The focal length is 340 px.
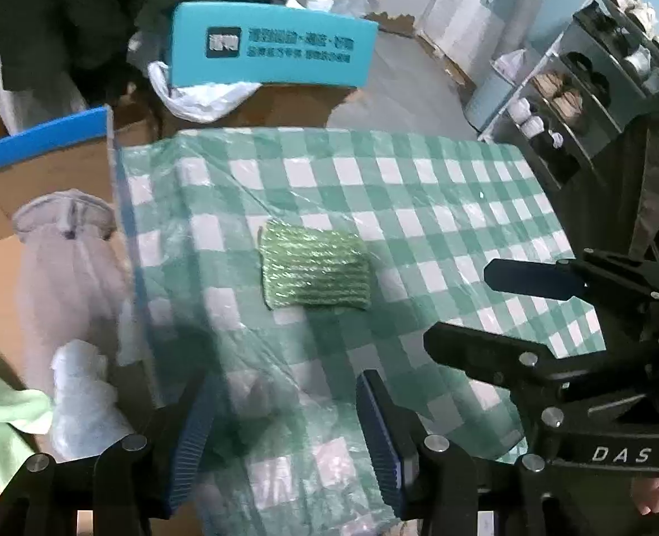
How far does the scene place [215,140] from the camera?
0.322 m

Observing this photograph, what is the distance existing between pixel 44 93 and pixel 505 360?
0.823 meters

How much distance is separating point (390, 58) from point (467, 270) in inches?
54.77

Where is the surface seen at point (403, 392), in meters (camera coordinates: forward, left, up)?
(0.294, -0.070, -0.111)

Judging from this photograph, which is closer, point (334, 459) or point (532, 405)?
point (532, 405)

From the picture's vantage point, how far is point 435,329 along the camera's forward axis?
5.15 inches

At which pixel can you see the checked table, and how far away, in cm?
(453, 190), 44.4 cm

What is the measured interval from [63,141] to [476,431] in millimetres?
437

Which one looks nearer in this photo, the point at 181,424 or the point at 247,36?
the point at 181,424

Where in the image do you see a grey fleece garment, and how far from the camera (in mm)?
(67,269), 190 mm

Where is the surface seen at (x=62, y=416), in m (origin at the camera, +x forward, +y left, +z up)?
(0.137, 0.151, -0.085)

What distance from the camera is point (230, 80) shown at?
45.7 centimetres

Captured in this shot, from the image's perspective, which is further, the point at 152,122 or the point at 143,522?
the point at 152,122

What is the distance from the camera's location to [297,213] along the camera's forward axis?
0.336m

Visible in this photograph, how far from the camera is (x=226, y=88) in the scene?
459 millimetres

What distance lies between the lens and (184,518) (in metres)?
0.182

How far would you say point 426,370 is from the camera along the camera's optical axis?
1.029 feet

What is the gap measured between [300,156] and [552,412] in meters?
0.341

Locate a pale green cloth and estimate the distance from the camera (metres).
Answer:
(1, 408), 0.122 metres

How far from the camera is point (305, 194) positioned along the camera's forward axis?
350 millimetres
